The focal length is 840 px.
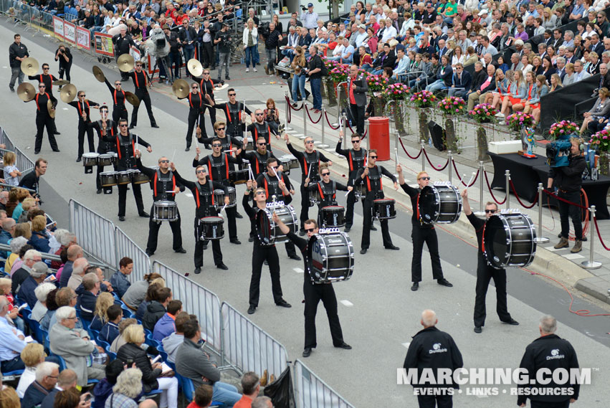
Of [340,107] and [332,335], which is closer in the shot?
[332,335]

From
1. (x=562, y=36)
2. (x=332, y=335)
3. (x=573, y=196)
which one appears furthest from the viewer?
(x=562, y=36)

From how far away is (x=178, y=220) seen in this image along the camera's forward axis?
1484 centimetres

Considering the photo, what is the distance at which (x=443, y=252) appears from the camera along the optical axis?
14836mm

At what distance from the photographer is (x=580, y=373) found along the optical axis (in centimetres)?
1041

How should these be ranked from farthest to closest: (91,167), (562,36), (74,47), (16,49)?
(74,47)
(16,49)
(562,36)
(91,167)

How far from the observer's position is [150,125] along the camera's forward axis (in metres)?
23.9

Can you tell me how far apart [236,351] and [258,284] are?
2.45 m

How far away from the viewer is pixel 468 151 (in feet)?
64.4

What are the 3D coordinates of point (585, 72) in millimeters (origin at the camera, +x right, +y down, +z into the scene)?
(6440, -3006, 19328)

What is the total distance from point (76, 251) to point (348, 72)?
1348 centimetres

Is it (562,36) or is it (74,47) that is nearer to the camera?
(562,36)

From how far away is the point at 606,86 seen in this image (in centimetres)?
1833

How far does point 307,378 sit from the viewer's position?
27.8 feet

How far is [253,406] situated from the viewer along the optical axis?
25.3 feet

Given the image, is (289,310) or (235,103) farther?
(235,103)

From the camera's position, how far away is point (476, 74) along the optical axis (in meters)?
21.4

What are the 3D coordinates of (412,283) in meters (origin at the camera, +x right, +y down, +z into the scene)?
(1.72, 1.27, 13.48)

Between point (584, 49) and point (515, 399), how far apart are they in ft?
42.0

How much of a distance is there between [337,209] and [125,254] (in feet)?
11.7

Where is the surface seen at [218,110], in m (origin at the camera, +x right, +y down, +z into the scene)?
(-2.65, -2.87, 25.78)

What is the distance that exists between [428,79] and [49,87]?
10.0 metres

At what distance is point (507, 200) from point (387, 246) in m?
2.34
